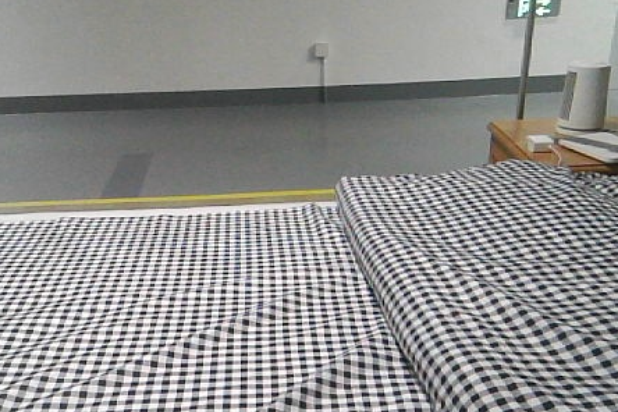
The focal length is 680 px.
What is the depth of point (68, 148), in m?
3.931
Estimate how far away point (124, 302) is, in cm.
113.0
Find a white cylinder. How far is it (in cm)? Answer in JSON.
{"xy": [583, 109], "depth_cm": 191.2}
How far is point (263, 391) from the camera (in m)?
0.897
